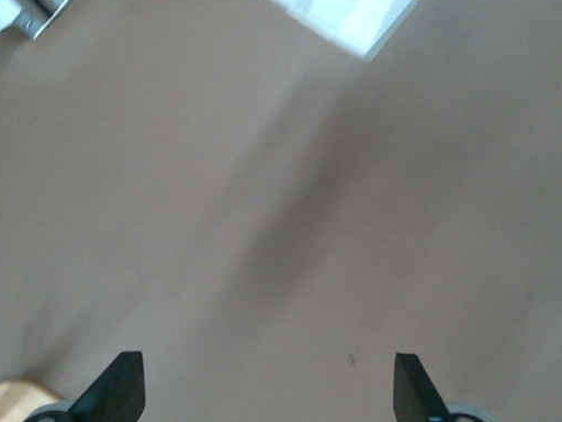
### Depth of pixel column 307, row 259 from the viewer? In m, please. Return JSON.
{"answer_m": 0.613}

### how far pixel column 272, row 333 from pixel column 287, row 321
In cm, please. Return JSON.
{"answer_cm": 2.6}

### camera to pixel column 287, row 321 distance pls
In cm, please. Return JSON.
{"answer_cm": 60.5}

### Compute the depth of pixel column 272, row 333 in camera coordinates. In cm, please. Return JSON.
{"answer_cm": 60.3}

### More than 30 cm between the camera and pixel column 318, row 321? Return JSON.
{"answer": true}

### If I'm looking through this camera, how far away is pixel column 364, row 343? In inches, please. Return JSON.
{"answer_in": 23.8}

